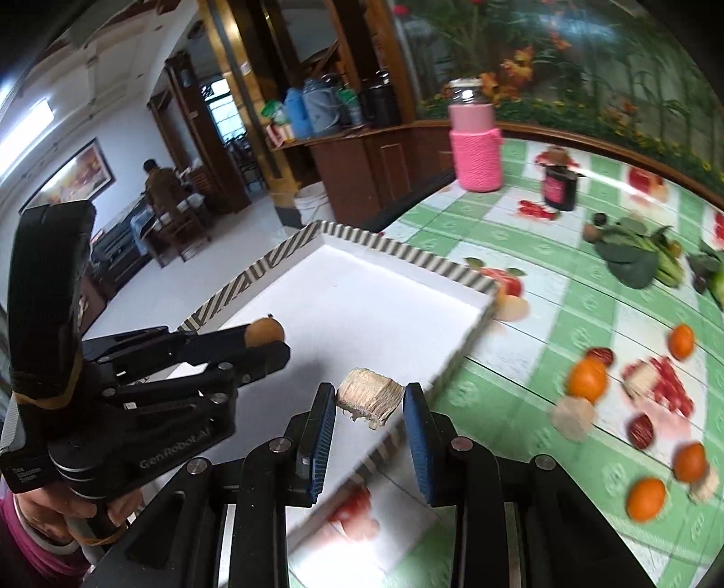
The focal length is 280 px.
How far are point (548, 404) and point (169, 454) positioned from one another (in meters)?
0.216

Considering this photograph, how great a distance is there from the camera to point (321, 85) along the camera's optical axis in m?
1.073

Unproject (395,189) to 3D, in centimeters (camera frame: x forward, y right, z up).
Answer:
(138.3, 16.5, 71.7)

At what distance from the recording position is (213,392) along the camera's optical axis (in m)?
0.109

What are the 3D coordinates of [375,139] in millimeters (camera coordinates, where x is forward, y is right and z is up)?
(1169, 53, 899)

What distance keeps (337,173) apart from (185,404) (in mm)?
1603

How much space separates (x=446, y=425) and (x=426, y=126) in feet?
4.495

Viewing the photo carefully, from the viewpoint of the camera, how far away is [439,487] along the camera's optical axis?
0.216 feet

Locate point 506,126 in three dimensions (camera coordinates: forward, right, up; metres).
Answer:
(0.805, 0.568, 0.783)

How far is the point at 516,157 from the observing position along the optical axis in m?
0.422

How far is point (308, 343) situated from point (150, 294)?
3033 millimetres

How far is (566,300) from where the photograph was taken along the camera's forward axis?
21.1 centimetres

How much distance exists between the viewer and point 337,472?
163 millimetres

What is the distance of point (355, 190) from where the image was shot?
1.456m

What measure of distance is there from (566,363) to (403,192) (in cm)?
143.2

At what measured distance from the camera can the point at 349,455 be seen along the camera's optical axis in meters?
0.170

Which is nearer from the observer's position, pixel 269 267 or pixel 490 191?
pixel 269 267

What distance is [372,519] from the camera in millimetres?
140

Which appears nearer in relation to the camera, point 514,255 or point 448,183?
point 514,255

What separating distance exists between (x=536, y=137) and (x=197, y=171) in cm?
376.1

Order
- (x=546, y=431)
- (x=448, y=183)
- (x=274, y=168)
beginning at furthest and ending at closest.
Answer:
(x=274, y=168)
(x=448, y=183)
(x=546, y=431)

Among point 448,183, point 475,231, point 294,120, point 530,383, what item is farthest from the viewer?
point 294,120
